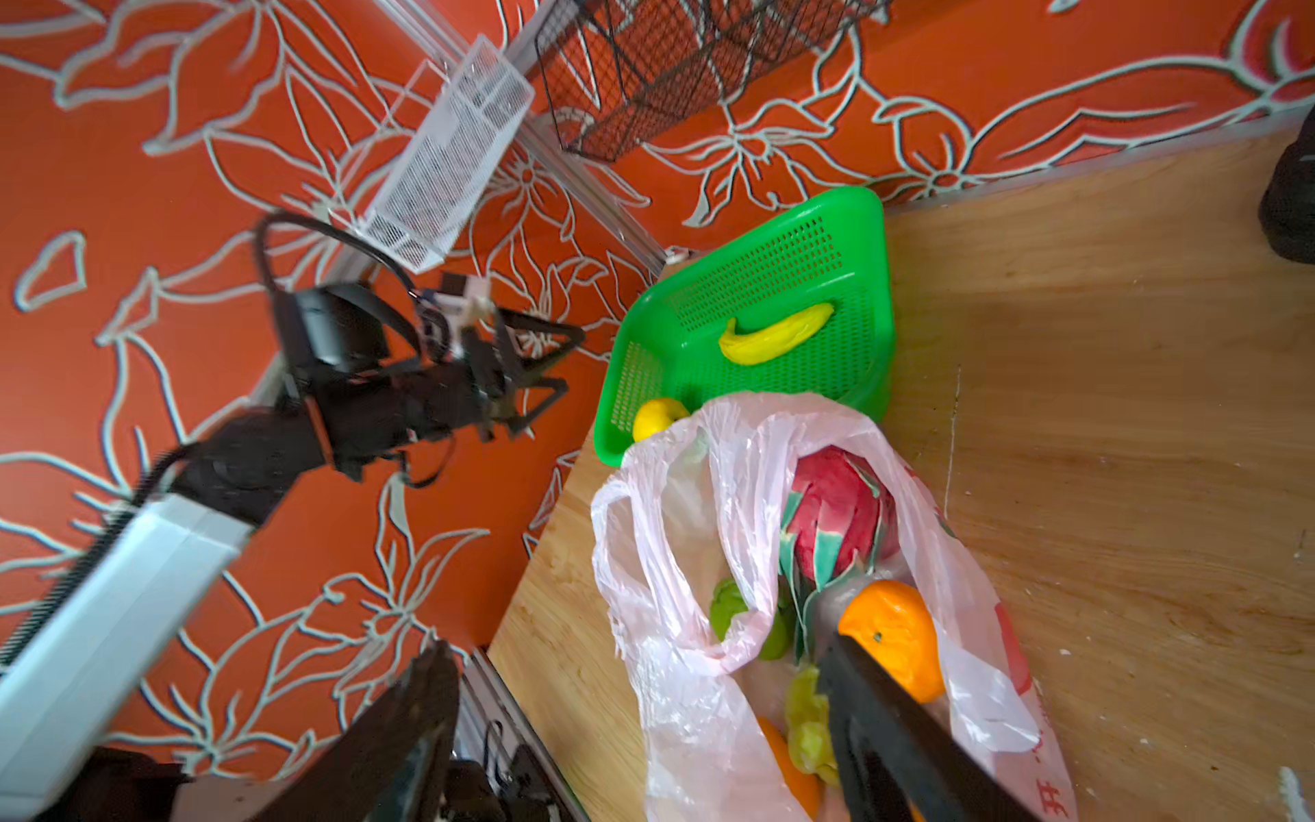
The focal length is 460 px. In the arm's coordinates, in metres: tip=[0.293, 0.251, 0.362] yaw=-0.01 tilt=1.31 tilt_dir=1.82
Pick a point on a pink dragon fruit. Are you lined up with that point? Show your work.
Pink dragon fruit: at (840, 512)
Where the gripper would land if it went straight down: (1030, 777)
Gap right in the image ~ -0.037 m
Gap up in the image ~ 0.152 m
Image right, in the arm's axes = (cos(yaw), sin(yaw)) = (cos(-0.01), sin(-0.01)) = (1.000, -0.010)
Image up, in the arm's axes = (-sin(yaw), cos(yaw)) = (0.010, 1.000)
Move = gap right * image right + gap up * image up = -0.037 * (1.000, -0.010) + 0.152 * (0.010, 1.000) = (-0.035, 0.152) m
New position = tip + move = (0.293, 0.251) + (-0.035, 0.152) = (0.258, 0.403) m
Distance to move = sqrt((-0.035)**2 + 0.152**2) = 0.156 m
Lined up (within 0.02 m)? 0.156 >= 0.02, so no
